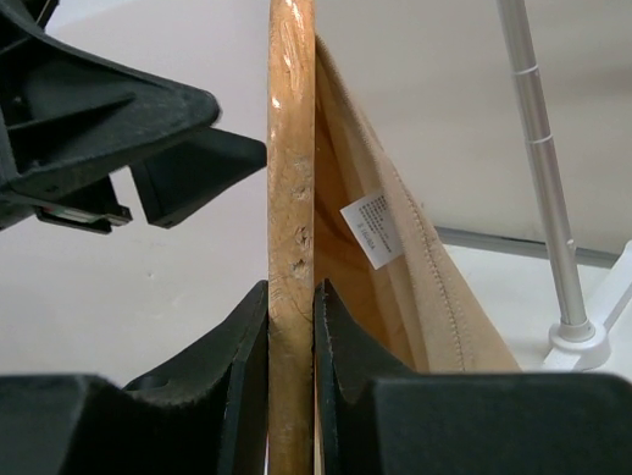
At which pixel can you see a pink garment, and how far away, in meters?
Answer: No pink garment in view, so I can't say.
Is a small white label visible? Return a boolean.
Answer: True
